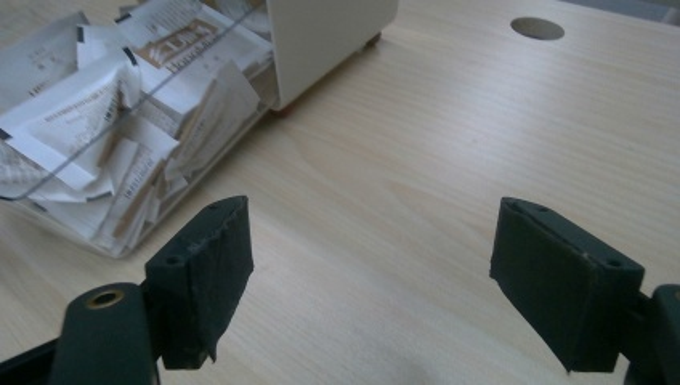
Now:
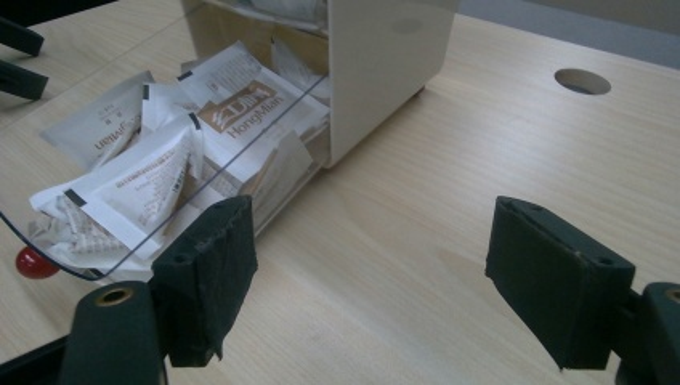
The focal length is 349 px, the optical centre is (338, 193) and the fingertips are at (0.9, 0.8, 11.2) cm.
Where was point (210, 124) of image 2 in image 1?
[148, 60]
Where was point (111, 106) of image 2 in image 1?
[43, 50]
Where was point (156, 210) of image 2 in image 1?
[88, 141]
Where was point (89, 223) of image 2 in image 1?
[15, 157]
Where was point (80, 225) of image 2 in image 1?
[6, 158]
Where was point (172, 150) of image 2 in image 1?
[106, 85]
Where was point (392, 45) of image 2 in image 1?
out of view
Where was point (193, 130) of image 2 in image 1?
[128, 66]
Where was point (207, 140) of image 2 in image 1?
[144, 75]
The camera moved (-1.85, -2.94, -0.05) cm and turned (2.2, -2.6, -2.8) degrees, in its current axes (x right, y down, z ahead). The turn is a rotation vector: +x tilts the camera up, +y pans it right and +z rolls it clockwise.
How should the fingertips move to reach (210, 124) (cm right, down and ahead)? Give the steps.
In image 1: (148, 60)
Lens distortion: small
Without the rotation = (148, 60) rotated by (-2.2, 2.6, 2.8) degrees = (177, 70)
Disparity in y = 70 − 124 = -54 px
Pixels from centre = 70 − 193 = -123 px
Depth = (focal length × move down − pixels from centre × move ahead) ÷ disparity = (349 × (-2.94) − (-123) × (-0.05)) ÷ (-54) = (-1026.06 − 6.15) ÷ (-54) = -1032.21 ÷ (-54) = 19.1 cm
Right of the camera = (x − centre x) × depth ÷ focal length = (210 − 338) × 19.1 ÷ 349 = -7.0 cm
Down from the camera = (y − centre y) × depth ÷ focal length = (124 − 193) × 19.1 ÷ 349 = -3.8 cm
Offset = (right, down, depth) − fingertips = (-7.0, -3.8, 19.1) − (0.9, 0.8, 11.2) = (-7.9, -4.6, 7.9) cm
Between the fingers? no
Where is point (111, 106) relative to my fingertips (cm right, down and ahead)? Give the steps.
In image 1: (43, 50)
Lens distortion: small
Without the rotation = (43, 50) rotated by (-2.2, 2.6, 2.8) degrees = (80, 57)
Disparity in y = 57 − 106 = -49 px
Pixels from centre = 57 − 193 = -136 px
Depth = (focal length × move down − pixels from centre × move ahead) ÷ disparity = (349 × (-2.94) − (-136) × (-0.05)) ÷ (-49) = (-1026.06 − 6.8) ÷ (-49) = -1032.86 ÷ (-49) = 21.1 cm
Right of the camera = (x − centre x) × depth ÷ focal length = (111 − 338) × 21.1 ÷ 349 = -13.7 cm
Down from the camera = (y − centre y) × depth ÷ focal length = (106 − 193) × 21.1 ÷ 349 = -5.3 cm
Offset = (right, down, depth) − fingertips = (-13.7, -5.3, 21.1) − (0.9, 0.8, 11.2) = (-14.6, -6.1, 9.9) cm
Between the fingers? no
